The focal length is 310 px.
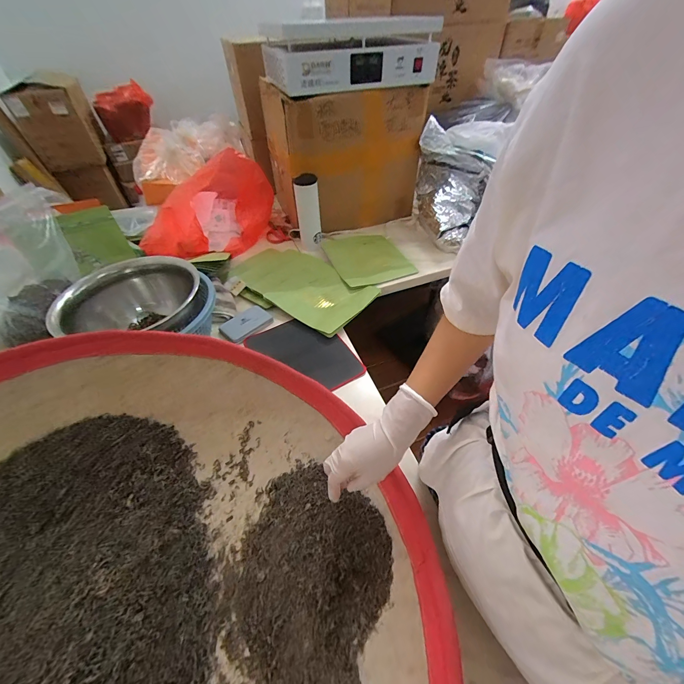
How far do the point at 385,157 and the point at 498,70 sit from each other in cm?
81.7

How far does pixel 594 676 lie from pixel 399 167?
1132 millimetres

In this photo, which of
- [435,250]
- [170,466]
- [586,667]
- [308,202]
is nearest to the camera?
[586,667]

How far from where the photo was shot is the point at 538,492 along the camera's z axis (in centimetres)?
21.6

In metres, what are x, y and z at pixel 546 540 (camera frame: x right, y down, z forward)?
(0.138, 0.134, 0.210)

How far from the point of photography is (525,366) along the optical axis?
21.3 cm

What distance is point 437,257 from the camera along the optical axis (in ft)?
3.18

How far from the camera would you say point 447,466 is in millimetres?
401

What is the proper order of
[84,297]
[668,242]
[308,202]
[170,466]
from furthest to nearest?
[308,202] > [84,297] > [170,466] > [668,242]

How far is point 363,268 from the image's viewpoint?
3.000 ft

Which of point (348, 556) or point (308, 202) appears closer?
point (348, 556)

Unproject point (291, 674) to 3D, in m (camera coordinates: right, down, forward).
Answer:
(-0.058, 0.385, 0.360)

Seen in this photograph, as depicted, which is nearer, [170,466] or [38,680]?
[38,680]

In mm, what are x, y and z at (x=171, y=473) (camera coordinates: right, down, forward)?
(-291, 225, 530)

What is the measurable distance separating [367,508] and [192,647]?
10.64 inches

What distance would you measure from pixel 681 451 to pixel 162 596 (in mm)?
548

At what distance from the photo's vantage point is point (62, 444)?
52.4cm

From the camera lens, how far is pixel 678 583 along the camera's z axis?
0.511 feet

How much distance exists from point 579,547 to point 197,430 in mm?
570

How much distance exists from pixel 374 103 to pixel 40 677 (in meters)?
1.20

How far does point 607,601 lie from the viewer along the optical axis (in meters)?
0.19

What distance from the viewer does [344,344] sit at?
2.397 feet

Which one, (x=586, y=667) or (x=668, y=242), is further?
(x=586, y=667)
